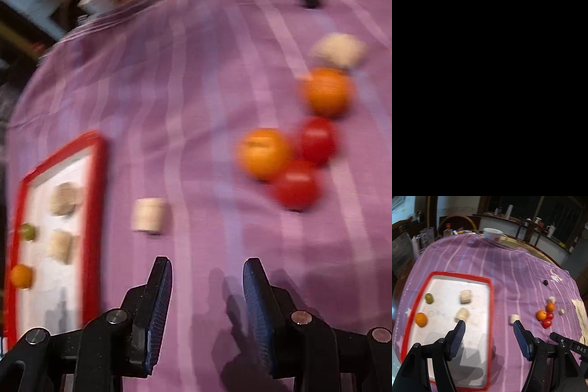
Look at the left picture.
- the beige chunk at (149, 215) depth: 20.9 cm
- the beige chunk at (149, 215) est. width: 3.0 cm
